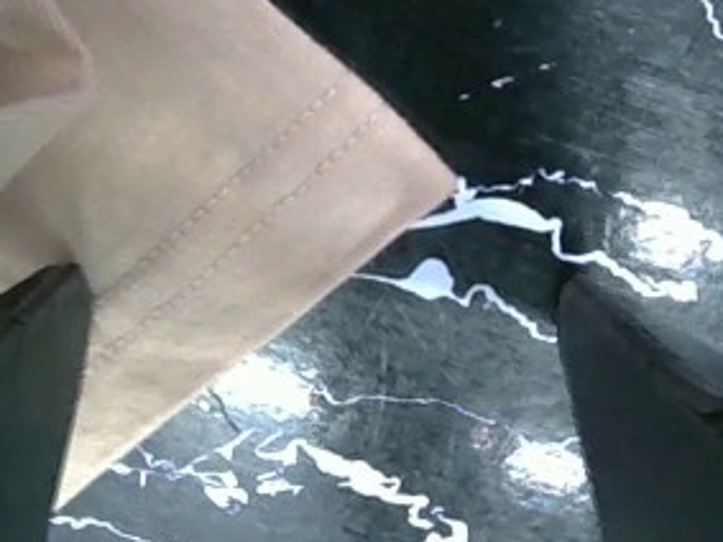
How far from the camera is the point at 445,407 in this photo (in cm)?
16.5

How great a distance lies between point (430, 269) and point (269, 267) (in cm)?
2.5

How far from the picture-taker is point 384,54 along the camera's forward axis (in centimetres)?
13.4

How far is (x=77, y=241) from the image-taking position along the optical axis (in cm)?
14.3

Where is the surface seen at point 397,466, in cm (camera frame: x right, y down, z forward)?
(0.6, 3.2, 17.2)

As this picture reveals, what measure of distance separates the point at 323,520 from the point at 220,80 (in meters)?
0.084

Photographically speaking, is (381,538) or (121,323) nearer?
(121,323)

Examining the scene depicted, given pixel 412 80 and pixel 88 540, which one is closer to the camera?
pixel 412 80

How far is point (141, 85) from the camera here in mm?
131

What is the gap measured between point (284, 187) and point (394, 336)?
0.033 meters

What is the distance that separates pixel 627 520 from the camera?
0.126 m

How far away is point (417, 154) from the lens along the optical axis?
0.138 metres

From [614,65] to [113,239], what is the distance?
2.93 inches

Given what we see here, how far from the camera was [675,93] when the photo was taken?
0.450 feet

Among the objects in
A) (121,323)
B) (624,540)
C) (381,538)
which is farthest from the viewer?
(381,538)

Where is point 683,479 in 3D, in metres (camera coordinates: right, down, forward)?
(0.033, 0.021, 0.106)

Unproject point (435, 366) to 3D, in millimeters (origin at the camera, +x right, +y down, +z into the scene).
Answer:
(12, 15, 161)

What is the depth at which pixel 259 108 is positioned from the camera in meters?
0.133

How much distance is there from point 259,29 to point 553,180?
1.88 inches

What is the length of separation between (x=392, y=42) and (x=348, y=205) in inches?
0.93

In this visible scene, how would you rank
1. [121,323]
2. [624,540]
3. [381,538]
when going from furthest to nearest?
[381,538], [121,323], [624,540]

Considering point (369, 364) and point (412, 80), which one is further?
point (369, 364)

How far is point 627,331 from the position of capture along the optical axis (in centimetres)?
12.4
